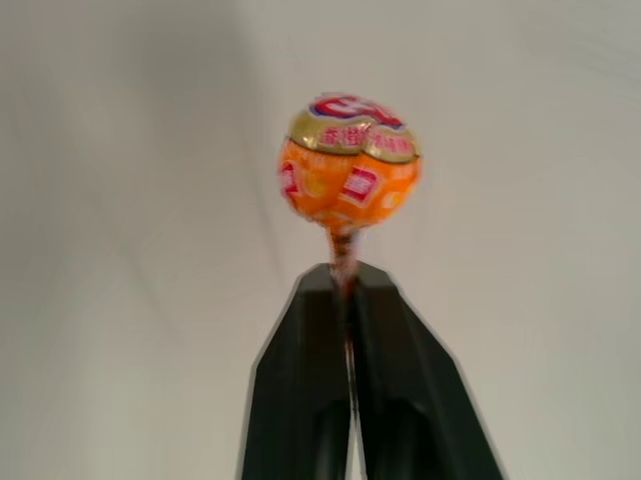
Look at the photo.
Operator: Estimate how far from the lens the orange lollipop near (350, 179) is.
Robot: ~77 mm.
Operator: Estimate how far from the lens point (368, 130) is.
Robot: ~80 mm.
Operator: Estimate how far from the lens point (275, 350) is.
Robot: ~68 mm.
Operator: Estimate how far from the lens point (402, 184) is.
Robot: ~81 mm.
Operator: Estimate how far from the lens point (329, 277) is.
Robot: ~84 mm.
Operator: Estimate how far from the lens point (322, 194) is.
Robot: ~79 mm.
